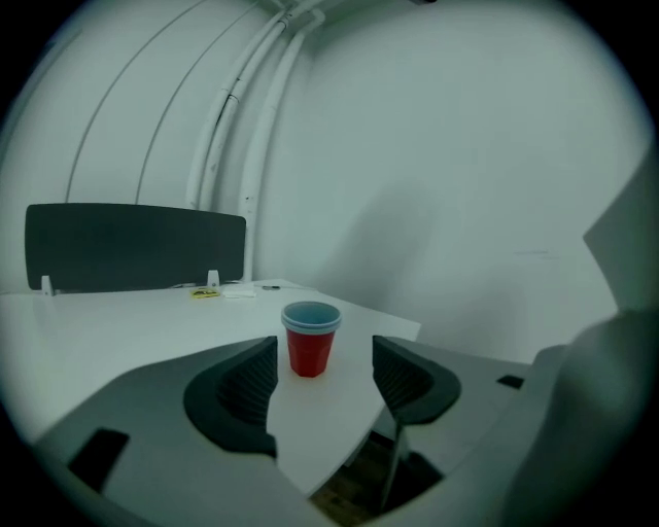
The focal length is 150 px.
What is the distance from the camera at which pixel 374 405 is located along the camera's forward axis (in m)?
0.132

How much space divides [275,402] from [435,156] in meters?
0.673

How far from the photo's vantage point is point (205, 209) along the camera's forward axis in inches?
18.27

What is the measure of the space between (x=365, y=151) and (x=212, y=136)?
596 millimetres

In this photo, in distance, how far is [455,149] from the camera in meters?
0.336

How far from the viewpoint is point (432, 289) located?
1.340 feet

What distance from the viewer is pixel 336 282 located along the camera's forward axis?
61.5cm

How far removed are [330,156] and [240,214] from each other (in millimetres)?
460

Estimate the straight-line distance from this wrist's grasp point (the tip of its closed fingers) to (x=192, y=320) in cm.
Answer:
32.5

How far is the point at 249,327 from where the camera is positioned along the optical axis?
27.1 cm

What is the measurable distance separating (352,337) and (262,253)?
61.7 centimetres

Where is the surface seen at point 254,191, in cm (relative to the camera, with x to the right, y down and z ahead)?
(-30.2, -29.2, 57.0)

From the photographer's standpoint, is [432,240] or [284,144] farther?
[284,144]

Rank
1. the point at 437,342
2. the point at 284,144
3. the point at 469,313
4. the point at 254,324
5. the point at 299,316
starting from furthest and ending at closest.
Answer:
the point at 284,144, the point at 437,342, the point at 469,313, the point at 254,324, the point at 299,316

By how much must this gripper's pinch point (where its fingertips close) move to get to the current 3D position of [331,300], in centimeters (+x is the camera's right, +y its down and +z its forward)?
(-0.1, 6.7, 38.9)

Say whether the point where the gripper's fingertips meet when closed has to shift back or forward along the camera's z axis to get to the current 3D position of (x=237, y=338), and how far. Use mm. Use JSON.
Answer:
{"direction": "forward", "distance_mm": 122}

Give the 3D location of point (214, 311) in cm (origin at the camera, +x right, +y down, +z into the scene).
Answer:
(-26.5, 11.2, 30.7)

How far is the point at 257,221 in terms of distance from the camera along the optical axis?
69.9 cm

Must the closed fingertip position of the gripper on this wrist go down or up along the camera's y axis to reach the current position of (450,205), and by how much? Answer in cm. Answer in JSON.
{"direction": "up", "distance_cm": 22.1}

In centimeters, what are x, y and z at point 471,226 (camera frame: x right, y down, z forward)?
(39.5, -10.1, 33.8)

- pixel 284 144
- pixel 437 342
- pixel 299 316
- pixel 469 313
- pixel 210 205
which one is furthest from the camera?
pixel 284 144

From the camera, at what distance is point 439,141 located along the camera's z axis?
0.362 meters

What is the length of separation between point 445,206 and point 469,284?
234 millimetres

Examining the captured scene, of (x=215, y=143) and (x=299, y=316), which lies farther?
(x=215, y=143)

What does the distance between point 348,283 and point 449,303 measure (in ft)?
1.129

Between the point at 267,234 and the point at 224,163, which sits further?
the point at 267,234

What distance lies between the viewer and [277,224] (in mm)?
766
